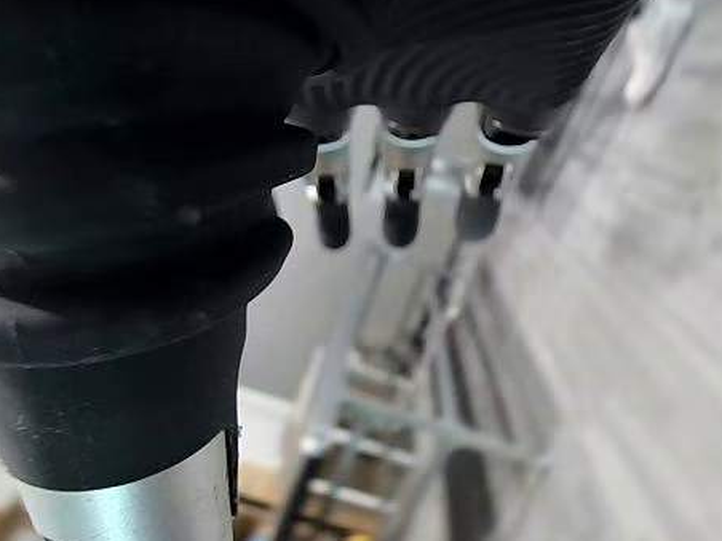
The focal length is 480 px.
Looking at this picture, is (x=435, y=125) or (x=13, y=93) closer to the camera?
(x=13, y=93)

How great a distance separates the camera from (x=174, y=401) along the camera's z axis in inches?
2.58

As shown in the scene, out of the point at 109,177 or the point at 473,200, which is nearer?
the point at 109,177

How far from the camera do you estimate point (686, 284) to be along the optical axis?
0.929 m

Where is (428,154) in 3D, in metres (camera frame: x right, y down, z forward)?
(0.021, -0.036, 0.153)

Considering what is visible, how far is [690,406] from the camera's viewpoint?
2.722 feet

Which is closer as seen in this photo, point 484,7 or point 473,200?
point 484,7

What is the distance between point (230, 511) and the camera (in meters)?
0.093

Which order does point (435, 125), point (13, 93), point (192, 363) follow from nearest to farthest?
1. point (13, 93)
2. point (192, 363)
3. point (435, 125)

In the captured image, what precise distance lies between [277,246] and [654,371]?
3.416ft

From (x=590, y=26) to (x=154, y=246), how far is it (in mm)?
70

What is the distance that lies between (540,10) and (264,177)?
46mm

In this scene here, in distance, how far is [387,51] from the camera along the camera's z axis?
78 millimetres

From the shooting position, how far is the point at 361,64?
0.077m

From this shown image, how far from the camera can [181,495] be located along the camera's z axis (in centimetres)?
7.4

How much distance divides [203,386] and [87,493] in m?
0.022

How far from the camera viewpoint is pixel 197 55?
4.9 cm

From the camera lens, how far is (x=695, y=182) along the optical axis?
3.231 feet

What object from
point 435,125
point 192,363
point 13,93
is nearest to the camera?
point 13,93

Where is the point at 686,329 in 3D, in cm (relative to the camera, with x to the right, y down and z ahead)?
(58.6, 10.8, 89.4)

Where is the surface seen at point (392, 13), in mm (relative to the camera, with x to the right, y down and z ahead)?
(4, -36, 68)
